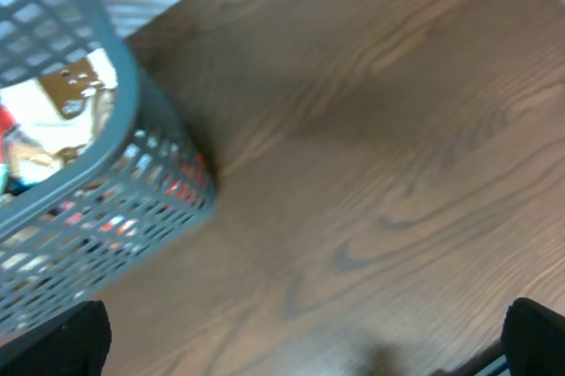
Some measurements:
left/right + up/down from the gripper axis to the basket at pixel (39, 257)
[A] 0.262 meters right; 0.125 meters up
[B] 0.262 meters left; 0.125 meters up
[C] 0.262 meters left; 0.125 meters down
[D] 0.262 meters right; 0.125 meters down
[C] 0.262 meters left; 0.125 meters down
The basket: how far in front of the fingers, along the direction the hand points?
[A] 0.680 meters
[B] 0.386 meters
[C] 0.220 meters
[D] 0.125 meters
[C] 0.220 meters
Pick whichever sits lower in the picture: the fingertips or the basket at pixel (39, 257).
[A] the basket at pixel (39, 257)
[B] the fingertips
[B] the fingertips
